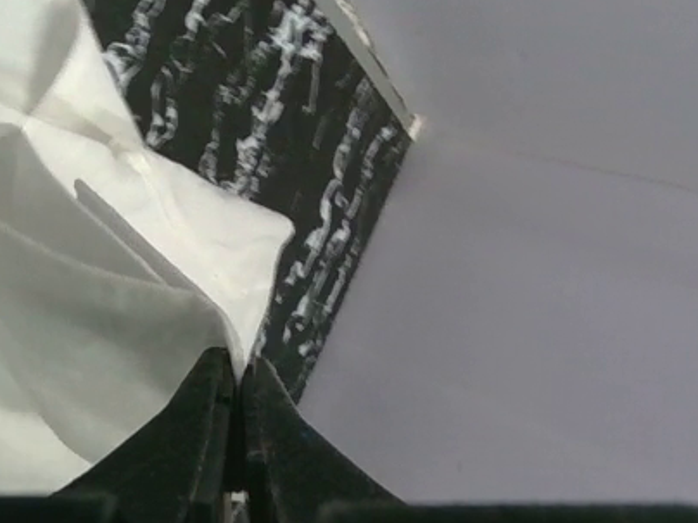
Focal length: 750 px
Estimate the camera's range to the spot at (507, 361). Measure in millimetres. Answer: Its depth is about 700 millimetres.
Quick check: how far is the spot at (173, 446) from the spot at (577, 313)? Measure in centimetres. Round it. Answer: My estimate is 64 centimetres.
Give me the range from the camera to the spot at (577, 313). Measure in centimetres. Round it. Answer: The depth is 69 centimetres.
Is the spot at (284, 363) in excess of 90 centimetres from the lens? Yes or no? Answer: No
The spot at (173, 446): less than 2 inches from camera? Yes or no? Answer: No
